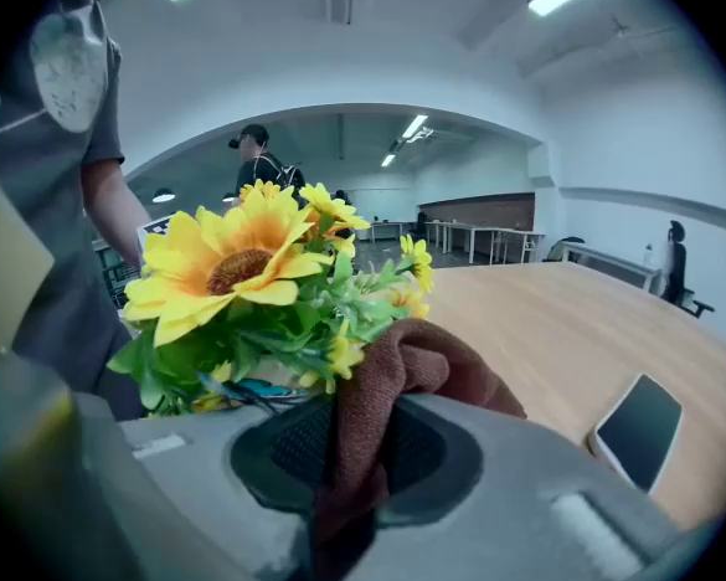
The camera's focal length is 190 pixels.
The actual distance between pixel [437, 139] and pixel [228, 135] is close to 4.949 metres.
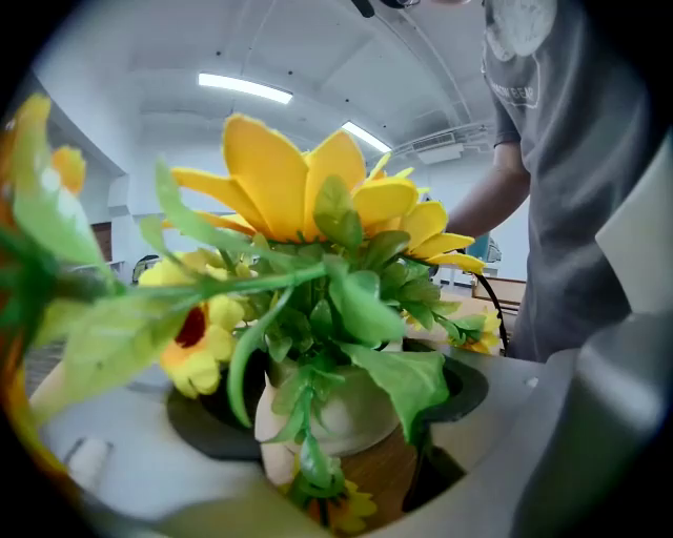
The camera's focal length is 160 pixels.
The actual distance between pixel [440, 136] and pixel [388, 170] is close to 1.916 metres.
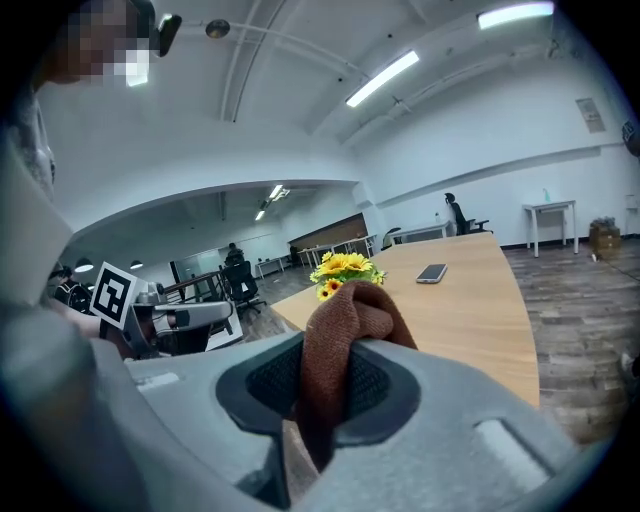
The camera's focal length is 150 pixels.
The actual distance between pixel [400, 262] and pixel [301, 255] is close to 5.231 metres.
